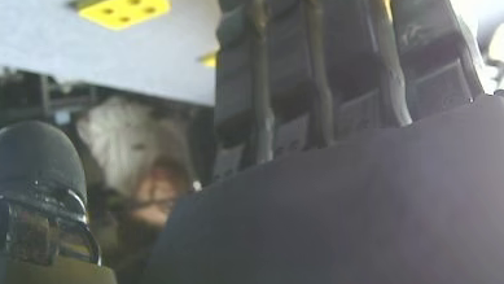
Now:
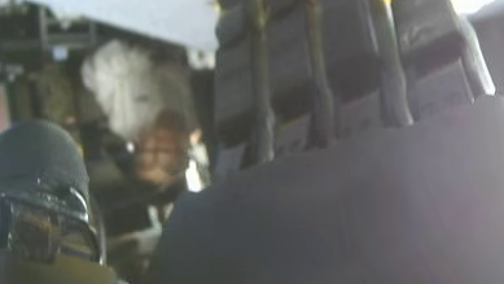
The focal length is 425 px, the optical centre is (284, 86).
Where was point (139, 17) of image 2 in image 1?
[134, 79]
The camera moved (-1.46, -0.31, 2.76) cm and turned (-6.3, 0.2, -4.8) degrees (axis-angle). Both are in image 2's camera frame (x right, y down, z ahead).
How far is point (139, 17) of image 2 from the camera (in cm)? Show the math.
Match in image 1: (134, 79)
Lens distortion: small
Without the rotation = (134, 79) rotated by (6.3, -0.2, 4.8) degrees = (134, 19)
Parallax in x = 134 - 139 = -5 px, too small to triangulate
Depth by eye ~ 36.8 cm
